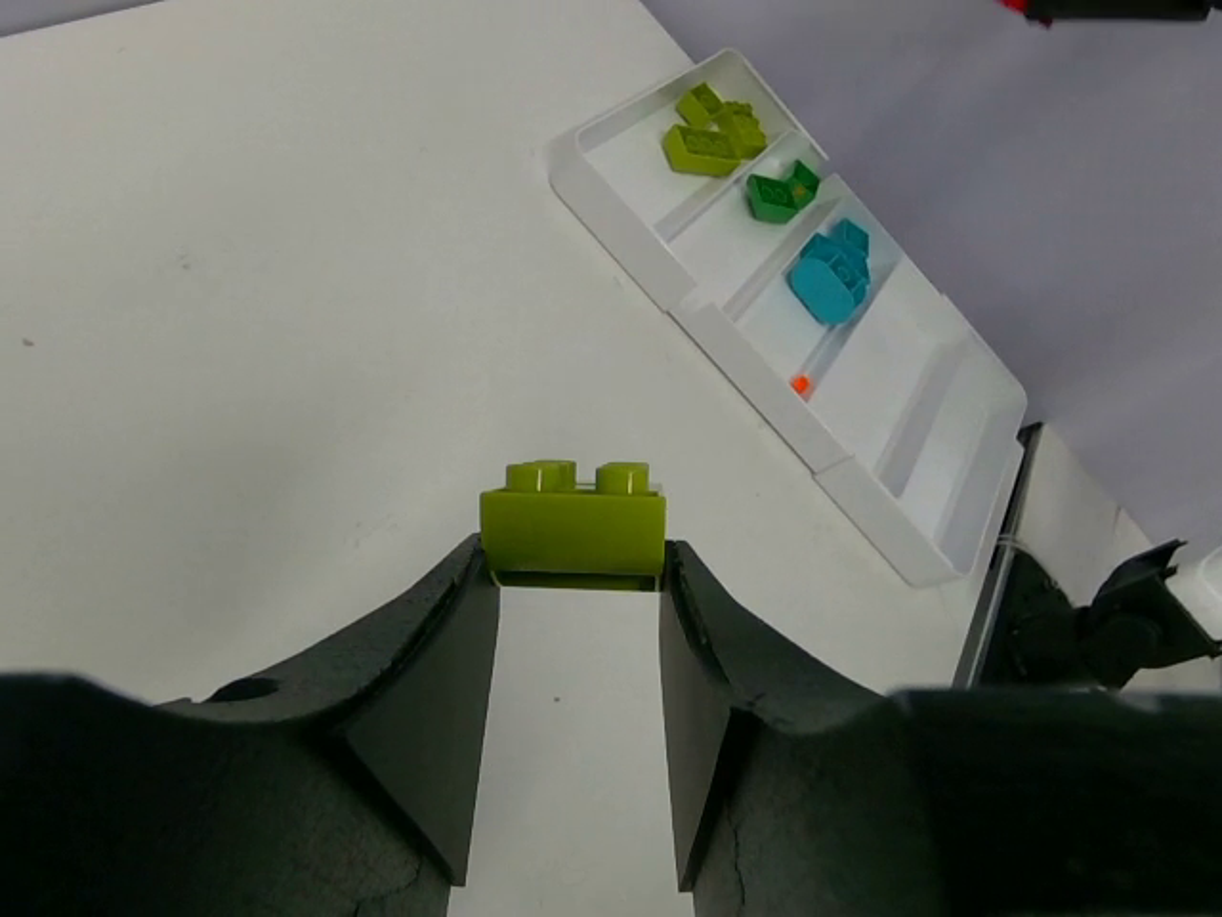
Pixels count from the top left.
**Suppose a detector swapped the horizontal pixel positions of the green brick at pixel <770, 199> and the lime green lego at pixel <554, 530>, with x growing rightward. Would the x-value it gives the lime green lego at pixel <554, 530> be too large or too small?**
Too large.

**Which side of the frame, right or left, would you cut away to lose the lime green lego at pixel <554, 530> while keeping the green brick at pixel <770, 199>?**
Left.

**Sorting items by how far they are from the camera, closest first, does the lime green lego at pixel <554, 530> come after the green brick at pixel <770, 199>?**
No.

